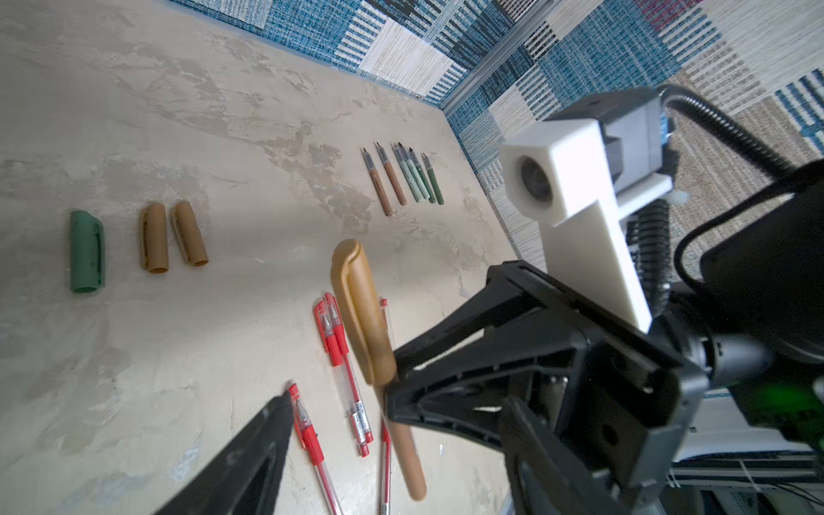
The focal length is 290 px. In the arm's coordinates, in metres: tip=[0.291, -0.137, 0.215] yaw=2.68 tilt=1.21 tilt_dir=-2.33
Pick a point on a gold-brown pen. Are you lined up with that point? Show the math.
Gold-brown pen: at (408, 464)
Spot straight below the gripper: (227, 453)
Gap right in the picture ≈ 0.046 m
Gap up in the picture ≈ -0.011 m
Picture right, in the arm's axes = (cos(yaw), sin(yaw)) = (cos(2.68), sin(2.68)) = (-0.895, 0.445)
Picture up, in the arm's axes = (-sin(yaw), cos(yaw)) = (-0.445, -0.895)
Move = gap right × picture right + gap up × picture up = 0.046 × (-0.895, 0.445) + (-0.011) × (-0.445, -0.895) = (-0.036, 0.030) m
Target = tip + move = (0.291, -0.137) + (-0.036, 0.030) = (0.255, -0.107) m
Length of the move = √((-0.036)² + 0.030²) = 0.047 m
Lined up (within 0.02 m)? 0.047 ≥ 0.02, so no
